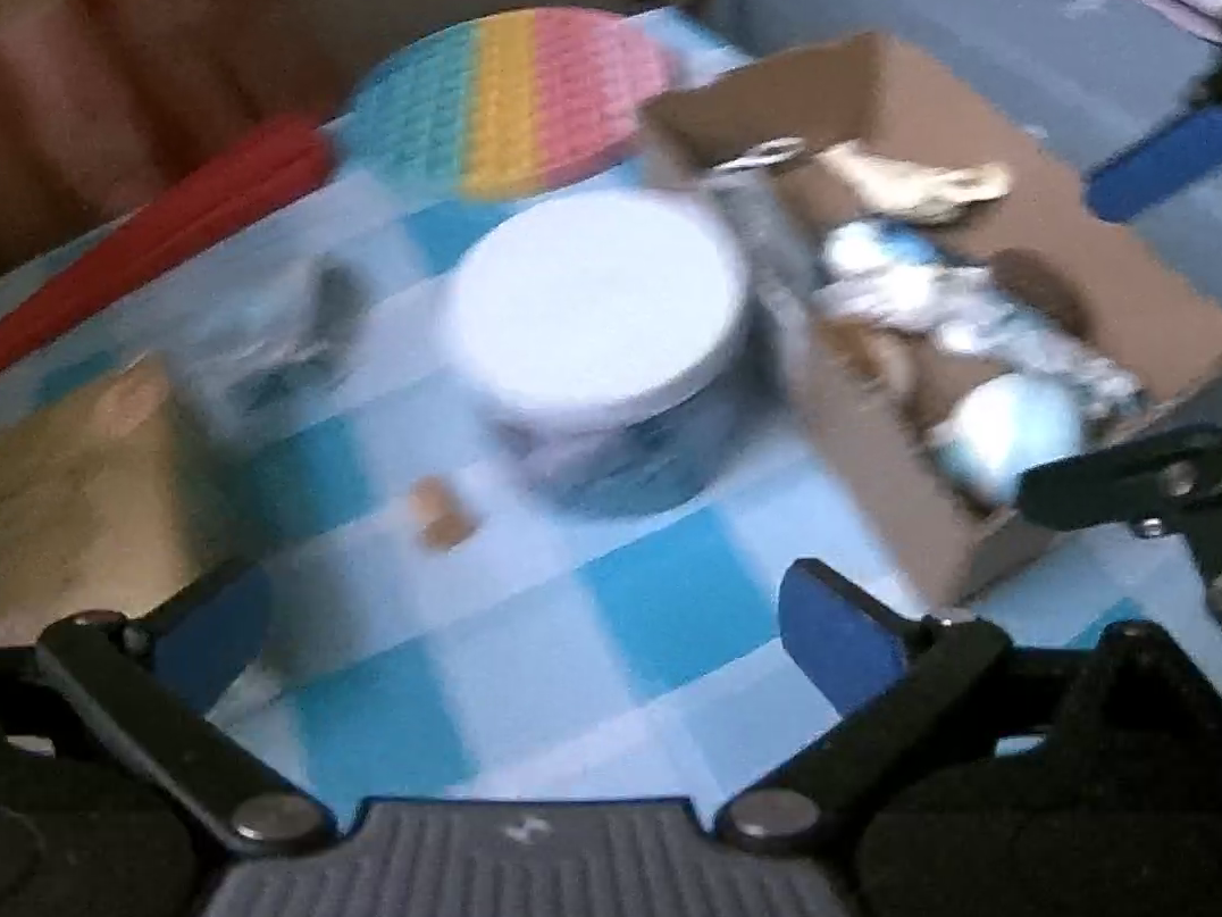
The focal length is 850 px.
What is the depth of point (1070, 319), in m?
0.27
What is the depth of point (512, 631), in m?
0.28
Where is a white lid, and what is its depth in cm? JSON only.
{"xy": [594, 308], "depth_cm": 27.1}
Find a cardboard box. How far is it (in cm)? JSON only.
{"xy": [872, 88], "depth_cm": 37.4}
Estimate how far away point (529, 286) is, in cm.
28.2
